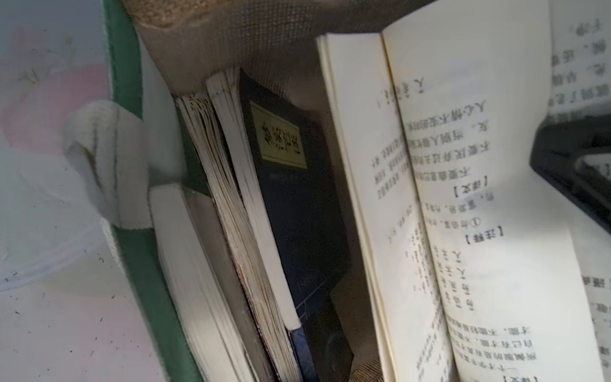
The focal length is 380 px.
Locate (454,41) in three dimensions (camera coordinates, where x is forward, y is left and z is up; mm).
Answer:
(149, -54, 49)

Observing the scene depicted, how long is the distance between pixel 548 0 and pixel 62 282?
0.38 m

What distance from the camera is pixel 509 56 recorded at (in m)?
0.14

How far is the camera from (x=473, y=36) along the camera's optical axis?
147 mm

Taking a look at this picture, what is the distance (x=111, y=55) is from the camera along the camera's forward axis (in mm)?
127

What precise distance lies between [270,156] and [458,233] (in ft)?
0.36

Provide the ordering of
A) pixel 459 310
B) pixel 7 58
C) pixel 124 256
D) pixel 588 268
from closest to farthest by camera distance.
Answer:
pixel 124 256
pixel 588 268
pixel 459 310
pixel 7 58

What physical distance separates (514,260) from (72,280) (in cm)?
34.8

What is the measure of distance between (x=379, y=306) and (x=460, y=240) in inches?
1.97

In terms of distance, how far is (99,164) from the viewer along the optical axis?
119mm

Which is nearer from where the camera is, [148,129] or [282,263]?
[148,129]

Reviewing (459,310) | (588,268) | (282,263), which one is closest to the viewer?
(588,268)

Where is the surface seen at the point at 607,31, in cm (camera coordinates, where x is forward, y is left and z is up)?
(13.0, -9.2, 4.4)

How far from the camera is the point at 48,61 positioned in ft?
1.14

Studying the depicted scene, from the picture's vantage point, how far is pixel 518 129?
14.5cm

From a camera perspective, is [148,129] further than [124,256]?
Yes

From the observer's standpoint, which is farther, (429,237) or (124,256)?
(429,237)

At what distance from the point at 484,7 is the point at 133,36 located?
0.13m

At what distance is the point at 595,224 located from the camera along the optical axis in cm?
13.5

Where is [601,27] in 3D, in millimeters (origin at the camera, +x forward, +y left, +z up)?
(130, -90, 45)

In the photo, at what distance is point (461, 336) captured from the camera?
171mm

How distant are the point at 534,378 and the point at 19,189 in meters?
0.40

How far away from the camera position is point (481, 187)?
0.15m
